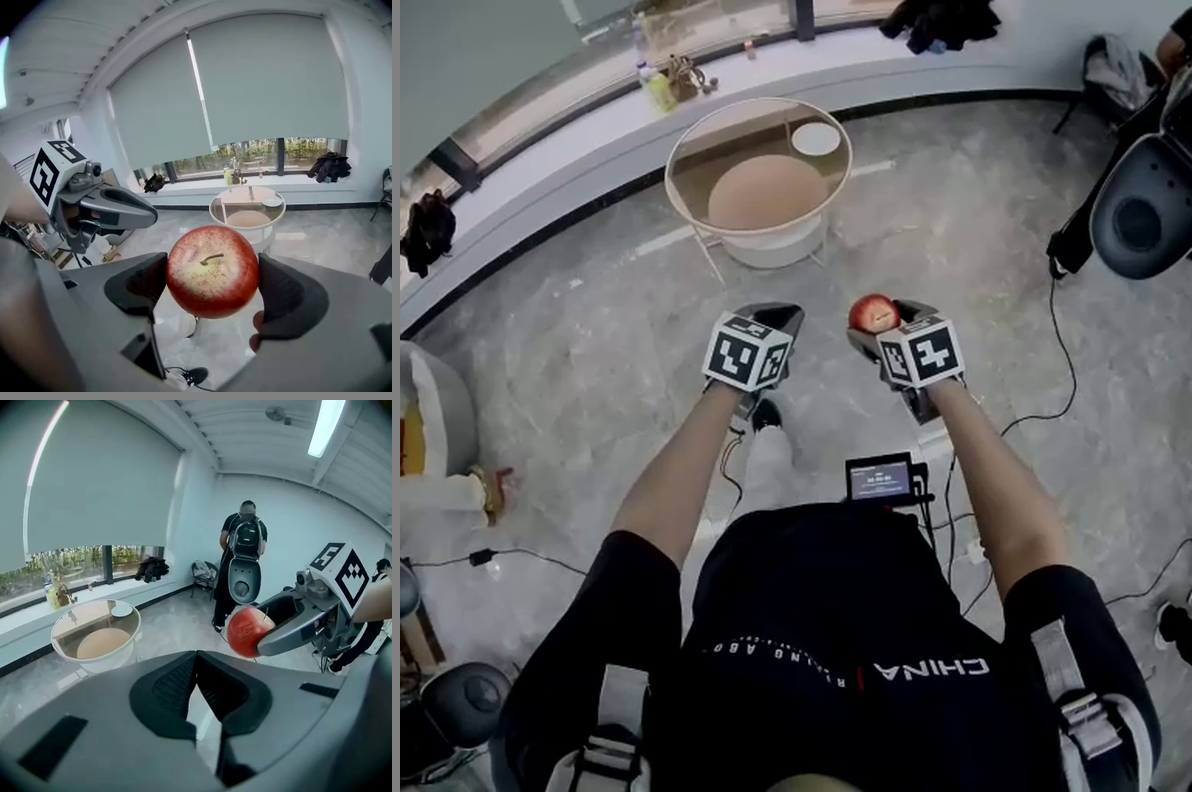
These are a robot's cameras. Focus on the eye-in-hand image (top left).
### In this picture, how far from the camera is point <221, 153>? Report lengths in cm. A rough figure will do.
From the lens, point <221, 153> is about 171 cm away.

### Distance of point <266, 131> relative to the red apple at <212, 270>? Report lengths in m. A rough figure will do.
Between the red apple at <212, 270> and point <266, 131>, the distance is 1.60 m.

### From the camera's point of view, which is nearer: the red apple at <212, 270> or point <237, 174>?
Between the red apple at <212, 270> and point <237, 174>, the lens is nearest to the red apple at <212, 270>.

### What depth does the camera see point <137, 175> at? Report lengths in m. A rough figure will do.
In this image, the depth of point <137, 175> is roughly 2.60 m.

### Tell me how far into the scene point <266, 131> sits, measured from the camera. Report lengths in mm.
The range from the camera to point <266, 131> is 1143 mm.

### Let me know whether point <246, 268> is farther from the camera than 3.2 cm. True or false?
true

